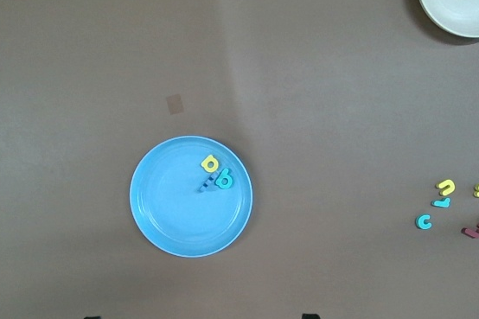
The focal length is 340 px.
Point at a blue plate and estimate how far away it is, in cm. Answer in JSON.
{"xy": [188, 221], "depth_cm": 56.4}
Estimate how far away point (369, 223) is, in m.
0.570
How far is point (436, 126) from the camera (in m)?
0.552
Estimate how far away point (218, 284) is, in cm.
58.1
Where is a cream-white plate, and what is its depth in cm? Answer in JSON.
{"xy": [463, 9], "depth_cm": 52.8}
